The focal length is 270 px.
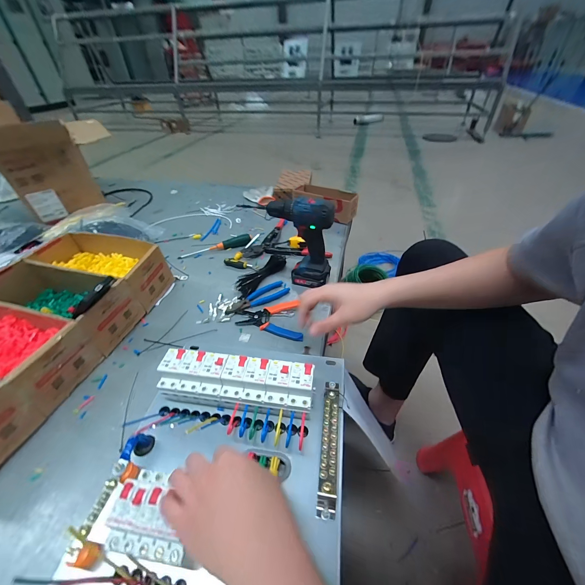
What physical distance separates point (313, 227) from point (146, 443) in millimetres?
503

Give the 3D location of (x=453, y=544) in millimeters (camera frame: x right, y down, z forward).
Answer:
(375, 589, 640)

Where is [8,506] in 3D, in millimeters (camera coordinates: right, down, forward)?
(-397, 299, 383)

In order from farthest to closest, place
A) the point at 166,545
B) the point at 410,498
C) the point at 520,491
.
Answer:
the point at 410,498 > the point at 520,491 > the point at 166,545

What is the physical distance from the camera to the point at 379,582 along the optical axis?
58.9 cm

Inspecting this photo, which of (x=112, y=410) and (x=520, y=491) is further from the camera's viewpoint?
(x=112, y=410)

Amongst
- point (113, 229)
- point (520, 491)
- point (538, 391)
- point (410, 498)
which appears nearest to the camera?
point (520, 491)

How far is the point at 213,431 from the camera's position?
1.382 ft

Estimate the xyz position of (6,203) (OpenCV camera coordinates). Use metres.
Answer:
(-1.293, -0.402, 1.240)

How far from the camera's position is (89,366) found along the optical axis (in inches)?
20.79

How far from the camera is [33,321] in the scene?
0.541m

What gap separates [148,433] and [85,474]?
0.340 ft

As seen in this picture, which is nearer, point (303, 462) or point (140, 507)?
point (140, 507)

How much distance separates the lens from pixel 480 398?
56.5 cm

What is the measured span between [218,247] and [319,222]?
388mm

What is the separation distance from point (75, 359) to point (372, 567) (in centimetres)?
76.0

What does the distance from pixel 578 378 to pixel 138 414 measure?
0.628 m

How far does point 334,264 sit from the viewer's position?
2.521 feet

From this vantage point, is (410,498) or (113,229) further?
(113,229)

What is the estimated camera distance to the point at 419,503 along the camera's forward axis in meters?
0.704

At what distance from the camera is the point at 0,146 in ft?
2.823

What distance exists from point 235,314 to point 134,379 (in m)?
0.234

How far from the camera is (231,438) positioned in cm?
41.4
